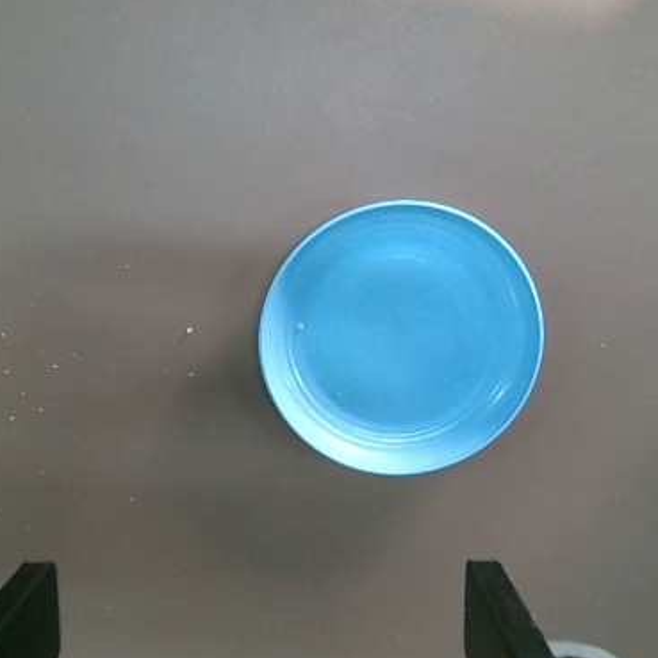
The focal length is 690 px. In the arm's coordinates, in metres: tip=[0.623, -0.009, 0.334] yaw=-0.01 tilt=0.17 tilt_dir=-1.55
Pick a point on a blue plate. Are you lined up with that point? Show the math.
Blue plate: at (402, 329)
Going straight down, the gripper lands at: (289, 286)
Error right in the image ≈ 0.079 m
Error up in the image ≈ -0.036 m
Image right, in the arm's axes = (cos(yaw), sin(yaw)) = (cos(-0.01), sin(-0.01)) = (1.000, -0.010)
Image up, in the arm's axes = (-sin(yaw), cos(yaw)) = (0.010, 1.000)
Move = error right * image right + error up * image up = 0.079 * (1.000, -0.010) + (-0.036) * (0.010, 1.000) = (0.079, -0.037) m
Goal = tip + move = (0.623, -0.009) + (0.079, -0.037) = (0.702, -0.046) m
Length of the move = sqrt(0.079^2 + (-0.037)^2) = 0.087 m
Lined up (within 0.02 m)? 0.087 >= 0.02, so no
